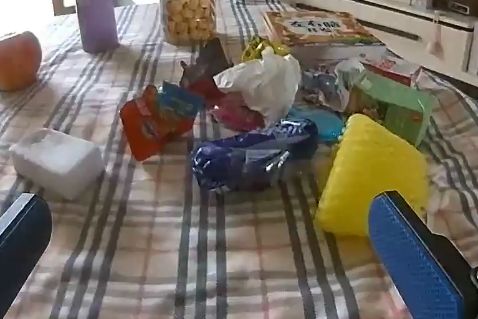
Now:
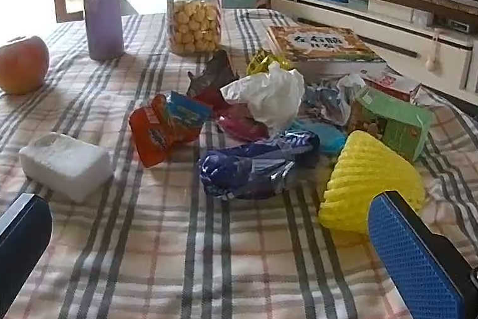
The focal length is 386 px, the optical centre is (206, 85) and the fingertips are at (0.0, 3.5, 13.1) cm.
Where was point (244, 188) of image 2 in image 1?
[238, 181]
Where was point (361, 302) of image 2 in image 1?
[363, 299]
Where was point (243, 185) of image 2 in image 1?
[237, 177]
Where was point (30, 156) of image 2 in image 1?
[20, 153]
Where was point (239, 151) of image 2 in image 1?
[233, 142]
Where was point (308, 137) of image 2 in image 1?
[304, 125]
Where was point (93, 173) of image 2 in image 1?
[83, 169]
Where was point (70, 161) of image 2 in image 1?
[60, 158]
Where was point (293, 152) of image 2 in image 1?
[289, 141]
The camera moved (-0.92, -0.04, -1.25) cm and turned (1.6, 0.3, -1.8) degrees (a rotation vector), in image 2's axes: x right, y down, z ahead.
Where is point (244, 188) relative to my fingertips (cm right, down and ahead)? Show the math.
Same point in image 1: (238, 181)
Lens distortion: small
Corrected for the turn = (238, 181) rotated by (-1.6, -0.3, 1.8) degrees = (233, 193)
Shift in x = 233 - 244 = -11 px
Pixels from centre = 233 - 206 = 27 px
Depth = (focal length * move right - pixels from centre * move ahead) / shift = (386 * (-0.92) - 27 * (-1.25)) / (-11) = (-355.12 - (-33.75)) / (-11) = -321.37 / (-11) = 29.2 cm
Right of the camera ≈ 2.9 cm
Down from the camera ≈ 8.1 cm
From the fingertips = (right, down, depth) - fingertips = (2.9, 8.1, 29.2) - (0.0, 3.5, 13.1) = (2.9, 4.6, 16.1) cm
Between the fingers? no
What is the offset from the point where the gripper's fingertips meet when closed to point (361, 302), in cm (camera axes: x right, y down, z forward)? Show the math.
Same point in image 1: (363, 299)
Lens distortion: too large to triangulate
Estimated depth ≈ 20.5 cm
Right of the camera ≈ 10.0 cm
Down from the camera ≈ 14.0 cm
From the fingertips = (right, down, depth) - fingertips = (10.0, 14.0, 20.5) - (0.0, 3.5, 13.1) = (10.0, 10.5, 7.4) cm
Between the fingers? no
